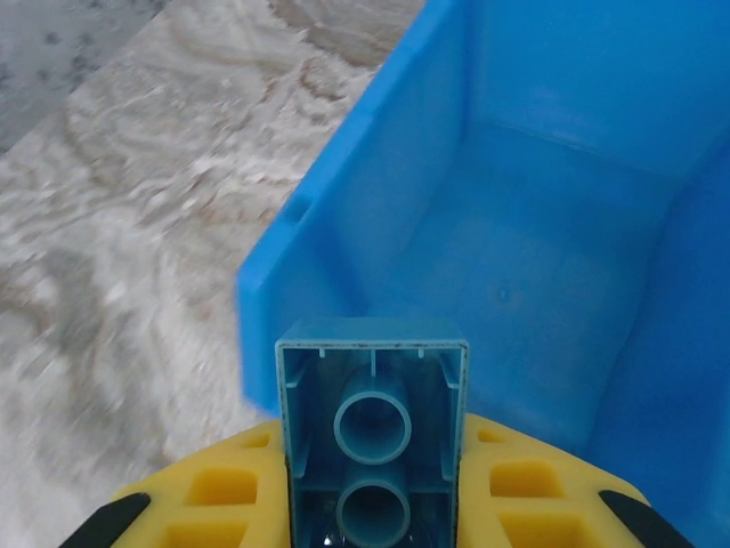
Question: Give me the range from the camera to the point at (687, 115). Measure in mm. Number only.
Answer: 221

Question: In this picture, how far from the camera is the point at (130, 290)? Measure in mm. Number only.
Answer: 283

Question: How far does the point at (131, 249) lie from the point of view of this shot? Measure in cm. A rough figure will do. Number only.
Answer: 30

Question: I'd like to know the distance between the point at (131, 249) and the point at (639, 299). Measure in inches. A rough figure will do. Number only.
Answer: 12

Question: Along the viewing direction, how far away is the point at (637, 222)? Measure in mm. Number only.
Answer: 249

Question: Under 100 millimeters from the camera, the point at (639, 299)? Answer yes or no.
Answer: No.

